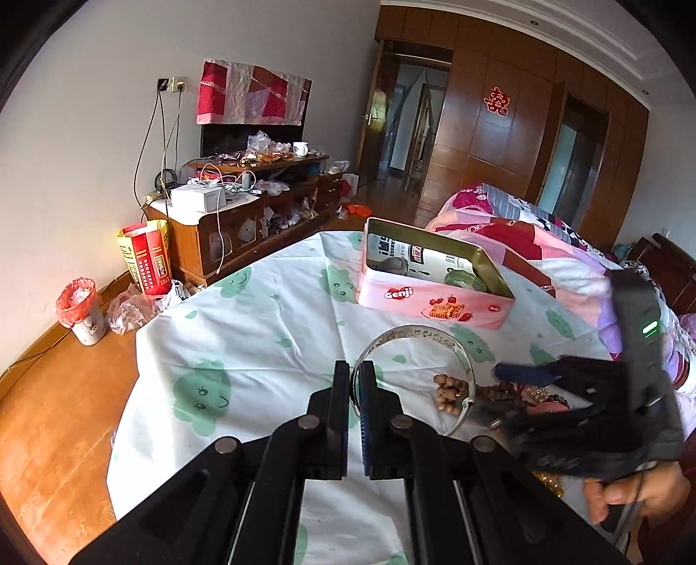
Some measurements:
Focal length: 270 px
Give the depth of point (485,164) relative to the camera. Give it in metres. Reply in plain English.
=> Measured from the camera, point (485,164) is 2.450 metres away.
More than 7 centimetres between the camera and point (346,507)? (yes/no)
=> Yes.
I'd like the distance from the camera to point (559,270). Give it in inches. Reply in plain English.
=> In this image, the depth of point (559,270) is roughly 25.6 inches.
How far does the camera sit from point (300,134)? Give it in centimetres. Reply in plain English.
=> Measured from the camera, point (300,134) is 166.7 centimetres away.
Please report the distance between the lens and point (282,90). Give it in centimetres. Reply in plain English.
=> Point (282,90) sits 126.5 centimetres from the camera.
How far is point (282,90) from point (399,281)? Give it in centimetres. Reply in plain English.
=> Going straight from point (282,90) to point (399,281) covers 170.4 centimetres.
